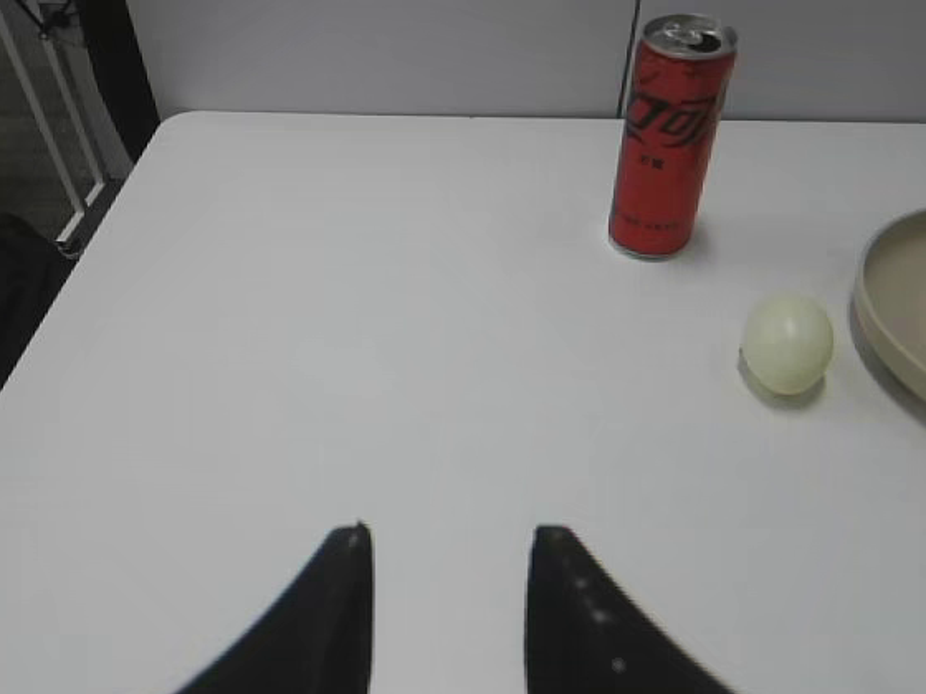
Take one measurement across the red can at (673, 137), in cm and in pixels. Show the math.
Actual size ~ 5.1 cm
Opposite edges: (624, 125), (712, 147)
Size in the image = sqrt((712 - 624)**2 + (147 - 125)**2) = 91 px
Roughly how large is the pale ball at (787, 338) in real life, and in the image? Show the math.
Actual size ~ 5.2 cm
Opposite edges: (787, 294), (787, 397)
Size in the image = 397 - 294 = 103 px
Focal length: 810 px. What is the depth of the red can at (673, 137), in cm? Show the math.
Distance = focal length * actual size / size in the image = 810 * 5.1 / 91 = 45.4 cm
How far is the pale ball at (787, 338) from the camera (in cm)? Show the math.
Distance = focal length * actual size / size in the image = 810 * 5.2 / 103 = 40.9 cm
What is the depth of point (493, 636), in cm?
34.8
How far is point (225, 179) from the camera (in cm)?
60.6
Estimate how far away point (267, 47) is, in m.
0.637
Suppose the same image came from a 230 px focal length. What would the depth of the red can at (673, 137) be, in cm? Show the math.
Distance = focal length * actual size / size in the image = 230 * 5.1 / 91 = 12.9 cm
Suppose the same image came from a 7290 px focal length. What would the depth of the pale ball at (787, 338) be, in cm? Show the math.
Distance = focal length * actual size / size in the image = 7290 * 5.2 / 103 = 368.0 cm
